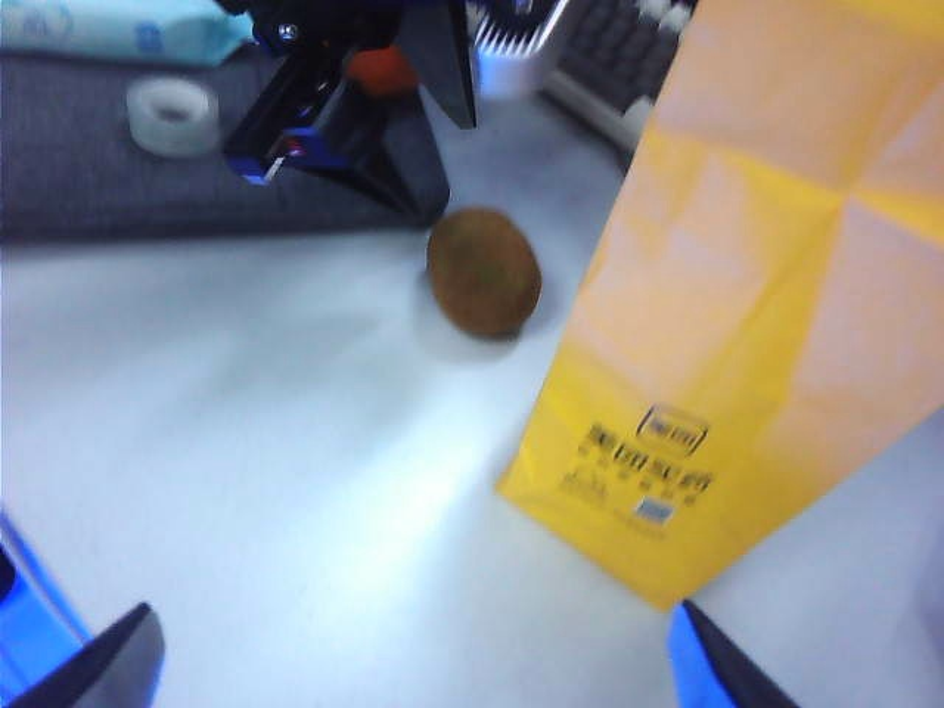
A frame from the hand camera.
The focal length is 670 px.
Give the depth of the bag relative to the camera. Answer in millimetres.

171 millimetres

How far does the camera sit from the kiwifruit? Answer in millimetres.

340 millimetres

I need the width of the kiwifruit. Answer in millimetres.

61 millimetres

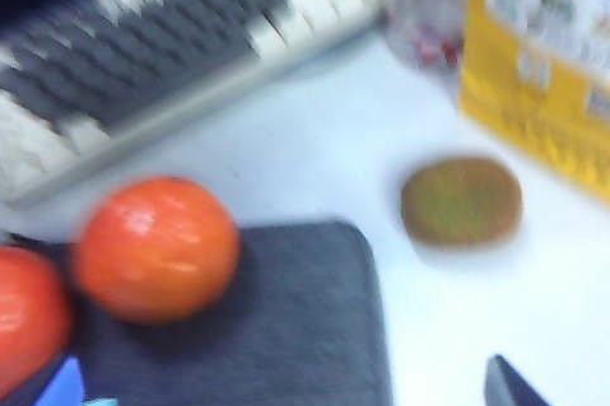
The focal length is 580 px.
Give the depth of the kiwifruit relative to the camera. Answer in millimetres.

323 millimetres

